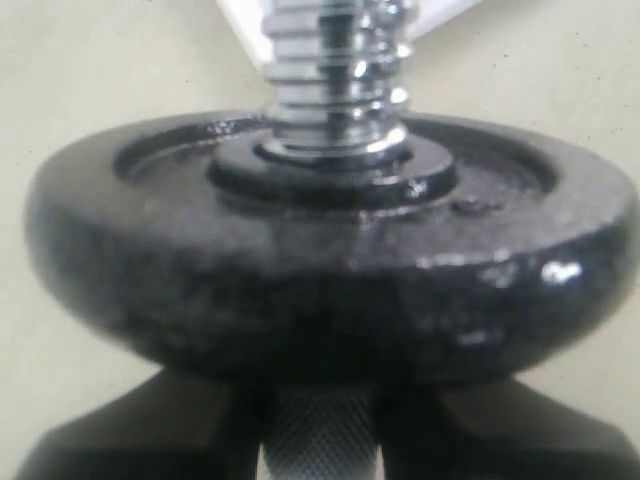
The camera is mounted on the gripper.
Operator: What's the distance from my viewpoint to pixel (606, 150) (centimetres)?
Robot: Close to 25 cm.
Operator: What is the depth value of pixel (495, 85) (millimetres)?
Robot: 269 mm from the camera.
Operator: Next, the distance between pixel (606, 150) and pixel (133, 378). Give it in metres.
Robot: Just about 0.26 m.
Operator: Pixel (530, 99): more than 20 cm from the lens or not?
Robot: yes
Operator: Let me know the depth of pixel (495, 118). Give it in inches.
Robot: Looks like 10 in.
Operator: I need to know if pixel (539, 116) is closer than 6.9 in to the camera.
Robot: no
